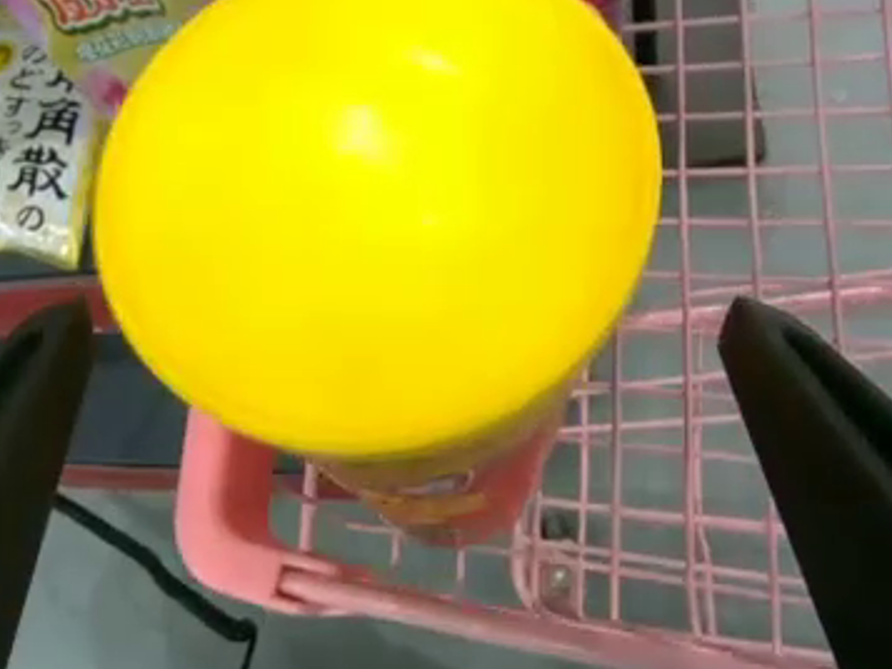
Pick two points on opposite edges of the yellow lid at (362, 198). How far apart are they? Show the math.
Physical size ≈ 6.5 cm
Edges: (96, 198), (658, 198)
Size in pixels = 658 − 96 = 562 px
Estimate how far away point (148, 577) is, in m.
1.006
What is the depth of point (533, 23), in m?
0.090
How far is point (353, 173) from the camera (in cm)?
8.4
